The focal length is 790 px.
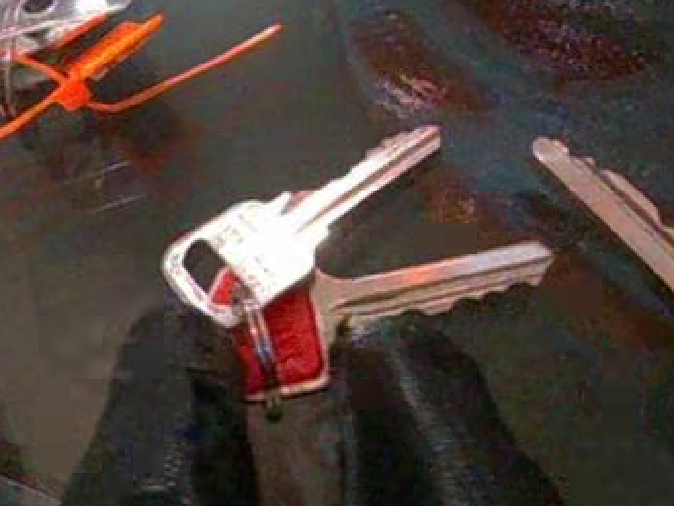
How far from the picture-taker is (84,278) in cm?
12.7

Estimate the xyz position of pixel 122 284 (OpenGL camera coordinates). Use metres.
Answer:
(-0.035, -0.005, -0.126)

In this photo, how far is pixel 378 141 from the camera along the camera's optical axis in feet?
0.42

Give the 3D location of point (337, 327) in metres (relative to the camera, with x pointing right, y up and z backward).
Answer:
(0.000, -0.010, -0.109)

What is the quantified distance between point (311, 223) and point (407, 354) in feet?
0.11

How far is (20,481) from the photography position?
116 mm

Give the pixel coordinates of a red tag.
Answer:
(288, 301)

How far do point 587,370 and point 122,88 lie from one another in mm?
91

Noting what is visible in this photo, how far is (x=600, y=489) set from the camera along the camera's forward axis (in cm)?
10.5

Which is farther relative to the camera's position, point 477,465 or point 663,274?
point 663,274

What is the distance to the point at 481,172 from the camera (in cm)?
12.4

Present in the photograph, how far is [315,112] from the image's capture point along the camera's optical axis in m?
0.13

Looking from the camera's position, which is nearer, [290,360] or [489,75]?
[290,360]

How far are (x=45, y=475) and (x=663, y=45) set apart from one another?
0.12 m

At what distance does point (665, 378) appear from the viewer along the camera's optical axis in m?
0.11

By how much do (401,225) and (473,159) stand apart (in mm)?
16

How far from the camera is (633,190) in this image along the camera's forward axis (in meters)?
0.12

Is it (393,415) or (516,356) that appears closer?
(393,415)
